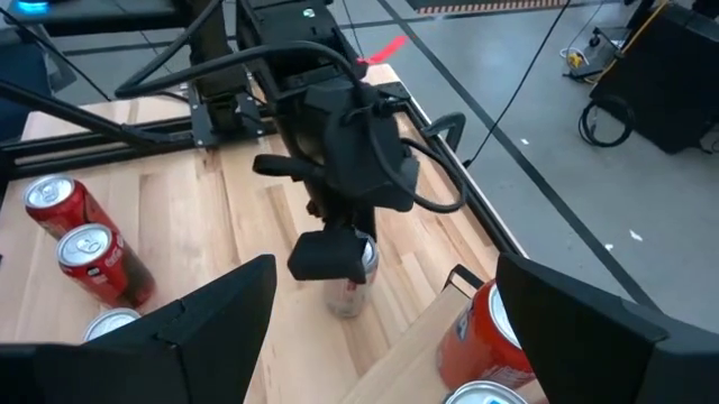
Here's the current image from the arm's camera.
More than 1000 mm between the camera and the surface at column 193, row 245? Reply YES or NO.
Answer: NO.
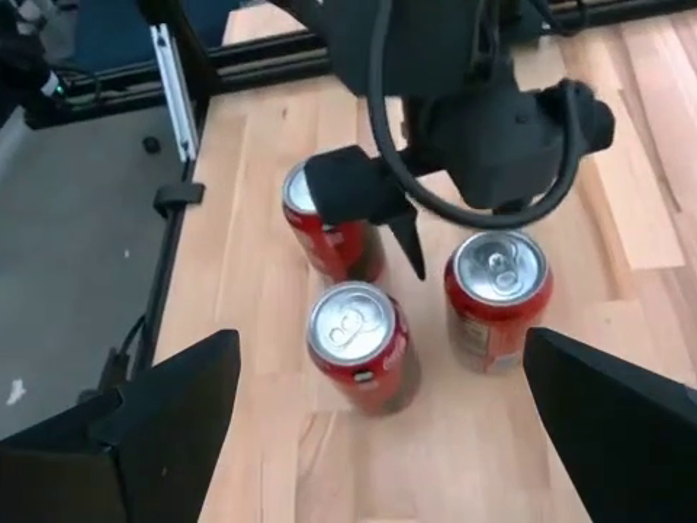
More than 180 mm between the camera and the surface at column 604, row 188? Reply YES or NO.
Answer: YES.
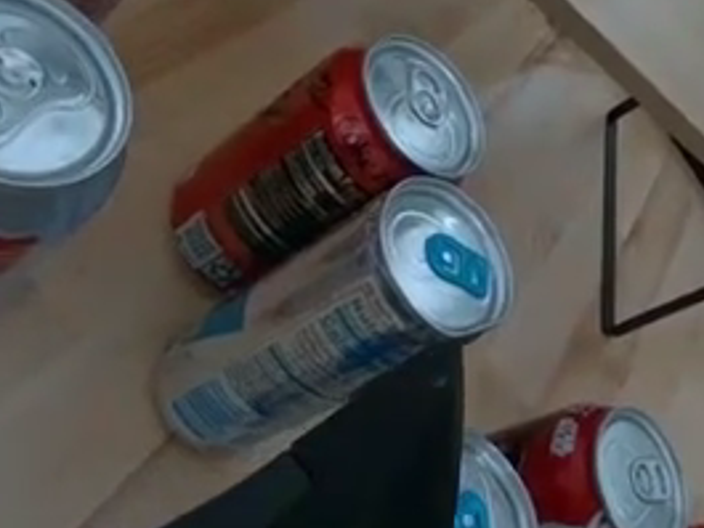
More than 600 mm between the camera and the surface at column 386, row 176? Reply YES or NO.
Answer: NO.
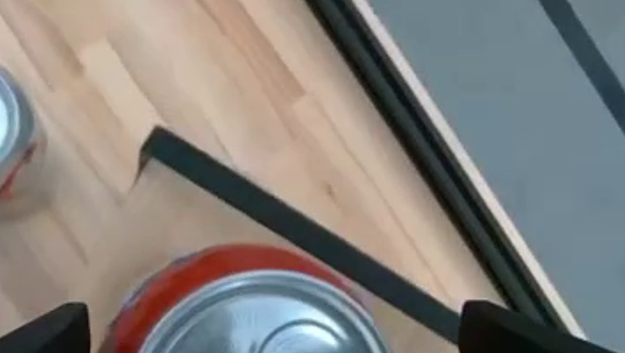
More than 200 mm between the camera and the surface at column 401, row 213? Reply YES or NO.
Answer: YES.
